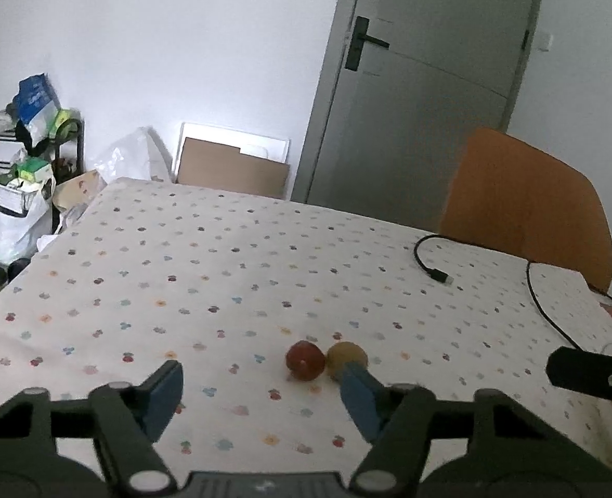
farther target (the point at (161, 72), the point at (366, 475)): point at (161, 72)
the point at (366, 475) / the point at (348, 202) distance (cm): 174
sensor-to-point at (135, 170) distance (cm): 140
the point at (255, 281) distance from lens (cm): 31
